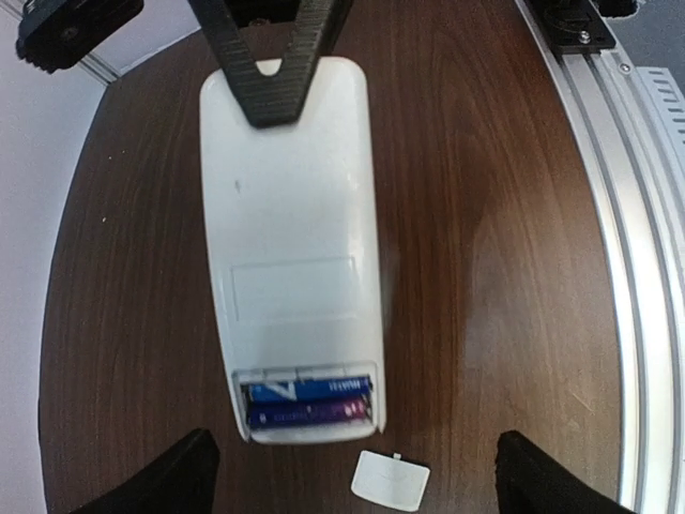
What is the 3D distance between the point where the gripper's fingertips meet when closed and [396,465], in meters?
0.149

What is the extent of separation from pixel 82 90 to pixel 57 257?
0.365 m

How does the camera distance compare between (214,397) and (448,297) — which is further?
(214,397)

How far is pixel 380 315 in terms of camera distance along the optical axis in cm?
11.0

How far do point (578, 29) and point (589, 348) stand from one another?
284 mm

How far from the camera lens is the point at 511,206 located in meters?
0.239

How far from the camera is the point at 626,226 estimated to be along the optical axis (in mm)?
205

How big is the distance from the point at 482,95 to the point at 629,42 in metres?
0.180

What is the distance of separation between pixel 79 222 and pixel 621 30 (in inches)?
28.64

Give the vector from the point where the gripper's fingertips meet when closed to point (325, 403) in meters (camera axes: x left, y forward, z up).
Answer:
(0.009, 0.017, 0.010)

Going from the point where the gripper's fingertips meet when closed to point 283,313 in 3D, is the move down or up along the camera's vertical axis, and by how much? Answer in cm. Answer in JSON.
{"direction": "up", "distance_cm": 4.0}

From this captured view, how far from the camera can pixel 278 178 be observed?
0.327ft

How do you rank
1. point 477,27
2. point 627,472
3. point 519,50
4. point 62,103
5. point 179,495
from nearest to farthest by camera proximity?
point 179,495 → point 627,472 → point 519,50 → point 477,27 → point 62,103

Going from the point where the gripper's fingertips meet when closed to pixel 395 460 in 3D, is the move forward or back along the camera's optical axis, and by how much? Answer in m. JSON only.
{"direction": "forward", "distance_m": 0.124}

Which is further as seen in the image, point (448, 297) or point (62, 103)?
point (62, 103)

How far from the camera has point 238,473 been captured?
25.4 cm

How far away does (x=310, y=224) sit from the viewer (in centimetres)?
10.2

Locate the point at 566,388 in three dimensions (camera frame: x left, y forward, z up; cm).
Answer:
(-13.9, 19.6, -7.8)

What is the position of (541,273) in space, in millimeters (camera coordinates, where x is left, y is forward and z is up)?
(-128, 220, -4)

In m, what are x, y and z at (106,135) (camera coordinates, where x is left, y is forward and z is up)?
(0.406, 0.476, 0.219)

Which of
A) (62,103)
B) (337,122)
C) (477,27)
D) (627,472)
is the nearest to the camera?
(337,122)

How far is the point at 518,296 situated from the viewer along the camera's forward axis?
0.222m

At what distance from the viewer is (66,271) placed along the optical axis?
418 mm

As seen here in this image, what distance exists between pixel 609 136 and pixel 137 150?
0.539 m

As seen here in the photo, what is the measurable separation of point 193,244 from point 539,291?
0.999 feet

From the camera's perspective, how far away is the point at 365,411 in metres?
0.111

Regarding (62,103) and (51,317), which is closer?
(51,317)
